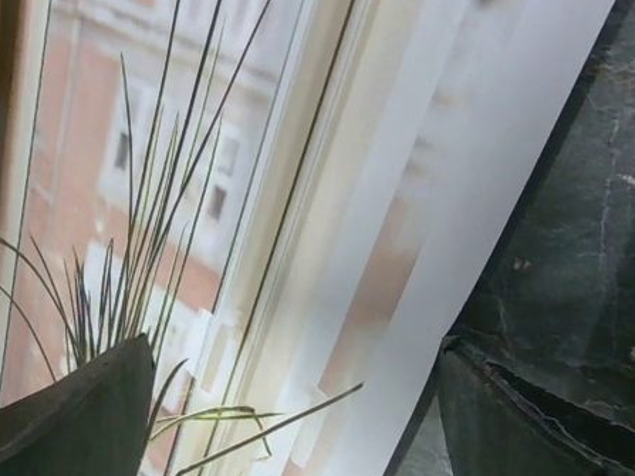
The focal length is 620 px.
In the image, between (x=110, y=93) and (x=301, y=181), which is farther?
(x=110, y=93)

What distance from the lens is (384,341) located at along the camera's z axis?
0.538 feet

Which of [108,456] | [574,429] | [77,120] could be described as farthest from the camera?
[77,120]

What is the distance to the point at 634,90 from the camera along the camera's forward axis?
0.127 m

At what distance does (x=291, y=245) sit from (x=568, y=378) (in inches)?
3.12

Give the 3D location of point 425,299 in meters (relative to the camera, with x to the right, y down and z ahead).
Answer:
(0.027, 0.016, 0.156)

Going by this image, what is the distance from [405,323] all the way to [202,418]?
8.6cm

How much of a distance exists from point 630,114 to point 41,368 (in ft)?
0.752

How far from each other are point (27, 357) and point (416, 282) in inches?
7.09

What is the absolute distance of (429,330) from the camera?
0.157 m

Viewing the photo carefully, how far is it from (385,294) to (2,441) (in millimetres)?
103

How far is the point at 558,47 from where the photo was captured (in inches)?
5.23

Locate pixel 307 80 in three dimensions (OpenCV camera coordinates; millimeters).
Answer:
(-3, -41, 165)

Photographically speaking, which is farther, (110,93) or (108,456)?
(110,93)

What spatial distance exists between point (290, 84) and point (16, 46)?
0.396ft

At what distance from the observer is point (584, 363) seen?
0.138 meters

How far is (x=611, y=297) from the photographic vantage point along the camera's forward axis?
0.134m

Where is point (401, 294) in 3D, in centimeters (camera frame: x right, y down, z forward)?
(2.1, 1.5, 15.9)

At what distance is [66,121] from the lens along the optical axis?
0.710 feet

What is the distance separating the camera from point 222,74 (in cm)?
17.8

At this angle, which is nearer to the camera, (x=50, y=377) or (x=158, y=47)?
(x=158, y=47)

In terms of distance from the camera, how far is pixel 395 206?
15.7 cm

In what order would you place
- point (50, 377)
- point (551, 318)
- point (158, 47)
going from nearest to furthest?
point (551, 318) → point (158, 47) → point (50, 377)
